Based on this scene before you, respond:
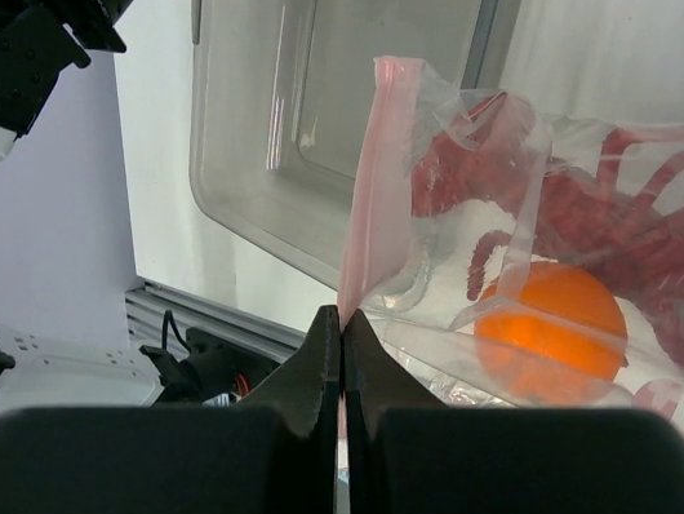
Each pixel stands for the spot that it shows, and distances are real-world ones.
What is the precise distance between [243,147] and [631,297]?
1.382ft

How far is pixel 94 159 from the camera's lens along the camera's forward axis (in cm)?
82.0

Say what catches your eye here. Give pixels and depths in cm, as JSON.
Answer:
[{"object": "red lobster", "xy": [602, 213], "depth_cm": 29.3}]

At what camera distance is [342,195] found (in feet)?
1.665

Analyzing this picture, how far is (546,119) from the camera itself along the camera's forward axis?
35.6cm

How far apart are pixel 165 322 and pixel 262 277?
24.7 cm

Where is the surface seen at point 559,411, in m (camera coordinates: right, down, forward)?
(0.015, 0.011, 0.034)

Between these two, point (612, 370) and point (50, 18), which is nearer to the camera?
point (612, 370)

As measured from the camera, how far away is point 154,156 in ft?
2.461

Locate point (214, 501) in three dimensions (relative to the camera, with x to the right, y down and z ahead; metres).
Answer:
(-0.008, 0.015, 0.031)

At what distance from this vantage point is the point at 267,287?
62.6cm

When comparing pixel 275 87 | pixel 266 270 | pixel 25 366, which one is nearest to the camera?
pixel 25 366

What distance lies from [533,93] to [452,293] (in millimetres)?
192

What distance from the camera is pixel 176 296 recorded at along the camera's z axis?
794 mm

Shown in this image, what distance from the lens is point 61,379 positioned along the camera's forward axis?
18.45 inches

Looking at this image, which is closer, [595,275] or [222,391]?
[595,275]

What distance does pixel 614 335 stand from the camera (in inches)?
9.92

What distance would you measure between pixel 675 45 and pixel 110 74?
2.583 ft
